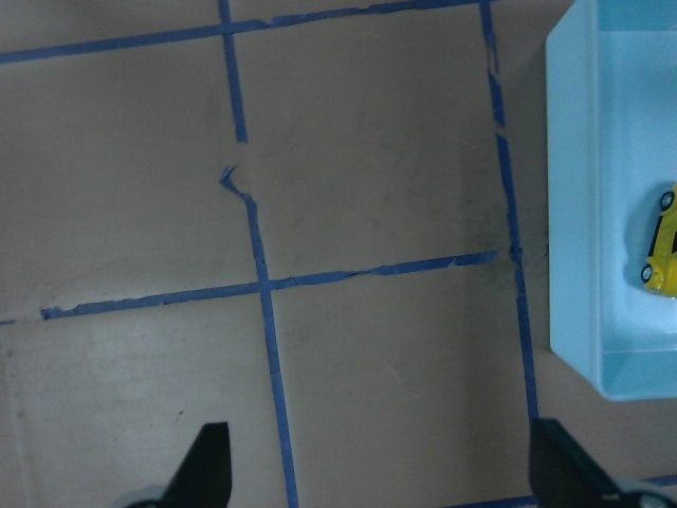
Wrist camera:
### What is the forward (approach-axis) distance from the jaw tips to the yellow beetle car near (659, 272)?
27.8 cm

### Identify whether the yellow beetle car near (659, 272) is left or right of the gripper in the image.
Right

